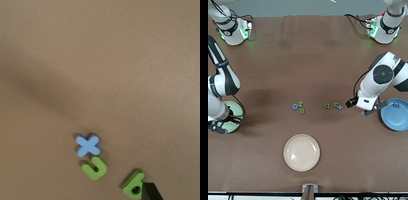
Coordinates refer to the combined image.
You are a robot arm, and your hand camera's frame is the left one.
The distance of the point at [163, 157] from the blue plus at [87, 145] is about 3 inches.
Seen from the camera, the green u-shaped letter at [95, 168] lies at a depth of 11 inches.
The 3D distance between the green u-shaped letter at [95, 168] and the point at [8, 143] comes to 4 inches.
